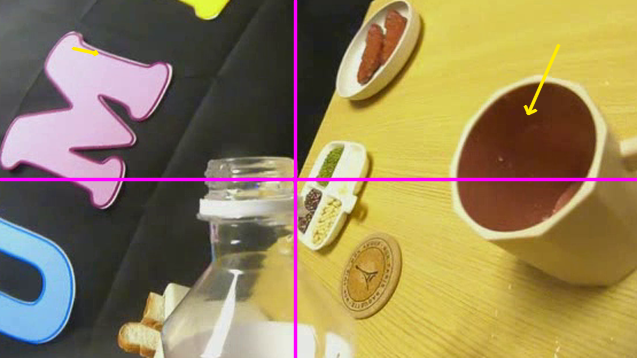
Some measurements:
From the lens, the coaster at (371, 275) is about 410 mm away.
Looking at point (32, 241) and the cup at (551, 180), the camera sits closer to the cup at (551, 180).
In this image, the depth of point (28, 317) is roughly 536 mm.
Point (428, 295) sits 324 mm from the camera.
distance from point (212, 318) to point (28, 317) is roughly 752 mm
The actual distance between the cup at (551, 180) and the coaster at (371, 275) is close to 253 mm.
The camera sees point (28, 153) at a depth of 575 mm.
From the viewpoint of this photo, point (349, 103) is 706 mm away.
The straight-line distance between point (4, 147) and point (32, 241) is 230 mm.
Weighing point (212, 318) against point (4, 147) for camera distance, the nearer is point (212, 318).
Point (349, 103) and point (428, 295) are 480 mm apart.
